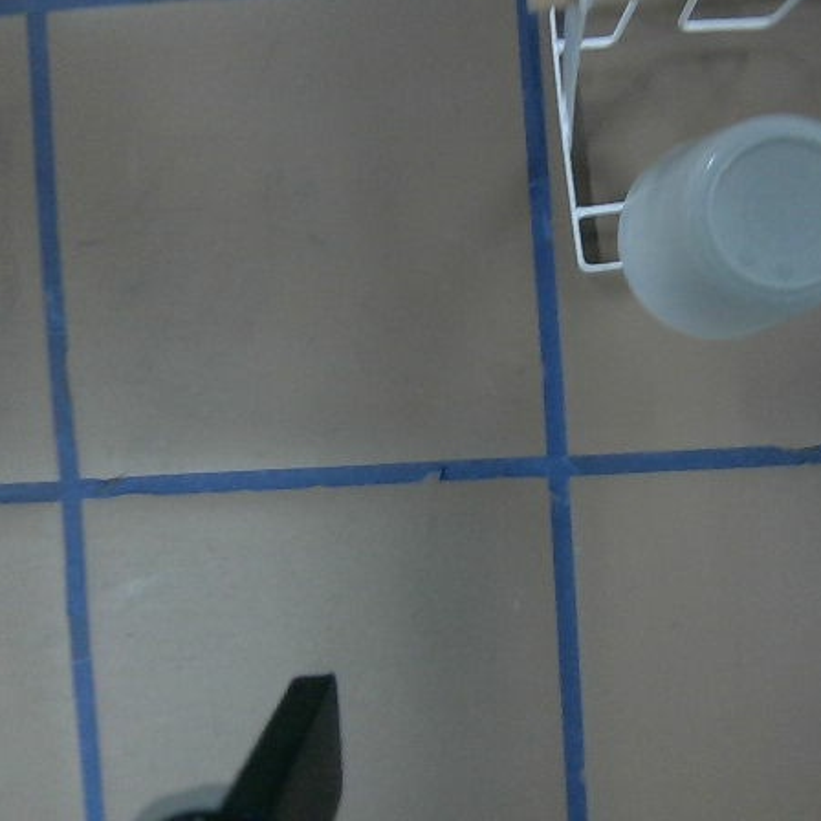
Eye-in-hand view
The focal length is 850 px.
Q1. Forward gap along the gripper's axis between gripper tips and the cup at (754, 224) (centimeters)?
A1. 10.3cm.

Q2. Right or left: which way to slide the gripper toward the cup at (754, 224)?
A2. Right.

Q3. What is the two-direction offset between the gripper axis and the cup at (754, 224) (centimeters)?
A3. Right by 5.4cm, up by 9.3cm.

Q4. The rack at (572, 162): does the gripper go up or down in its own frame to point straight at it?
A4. Up.

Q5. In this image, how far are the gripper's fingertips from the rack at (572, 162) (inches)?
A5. 11.6in.

